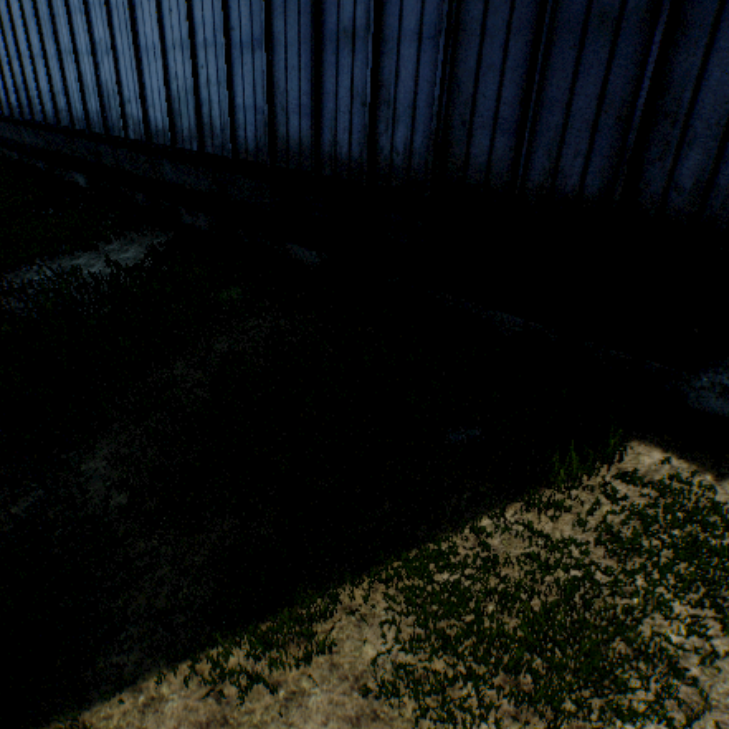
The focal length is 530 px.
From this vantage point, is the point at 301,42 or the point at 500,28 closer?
the point at 500,28

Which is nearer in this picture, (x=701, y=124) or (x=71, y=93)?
(x=701, y=124)

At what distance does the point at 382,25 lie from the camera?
333 inches

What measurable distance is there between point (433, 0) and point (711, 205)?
4828 millimetres

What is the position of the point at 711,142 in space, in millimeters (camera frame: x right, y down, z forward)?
(3856, -2495, 6156)

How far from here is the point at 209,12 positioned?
36.9 feet

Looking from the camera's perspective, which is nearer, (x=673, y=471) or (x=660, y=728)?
(x=660, y=728)

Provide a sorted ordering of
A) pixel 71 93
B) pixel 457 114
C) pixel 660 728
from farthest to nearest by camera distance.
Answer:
pixel 71 93
pixel 457 114
pixel 660 728

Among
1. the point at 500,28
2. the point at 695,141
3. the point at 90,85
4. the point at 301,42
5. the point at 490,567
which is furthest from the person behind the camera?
the point at 90,85

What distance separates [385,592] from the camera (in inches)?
226

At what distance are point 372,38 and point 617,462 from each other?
24.2ft

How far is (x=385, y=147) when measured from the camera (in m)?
9.19

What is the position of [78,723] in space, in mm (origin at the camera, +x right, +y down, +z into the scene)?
(-2793, 3471, 5026)

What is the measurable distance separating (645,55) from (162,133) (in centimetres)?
1214

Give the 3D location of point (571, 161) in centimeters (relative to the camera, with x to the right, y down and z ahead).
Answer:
(273, -273, 722)

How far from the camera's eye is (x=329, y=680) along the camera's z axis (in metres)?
5.16

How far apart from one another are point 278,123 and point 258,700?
33.2 ft

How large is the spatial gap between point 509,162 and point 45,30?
18.4 metres

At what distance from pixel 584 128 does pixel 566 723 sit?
21.7ft

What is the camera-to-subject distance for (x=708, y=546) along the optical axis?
5.81 metres

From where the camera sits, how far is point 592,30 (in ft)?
21.5

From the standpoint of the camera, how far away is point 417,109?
853 centimetres

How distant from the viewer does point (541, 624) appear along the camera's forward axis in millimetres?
5337
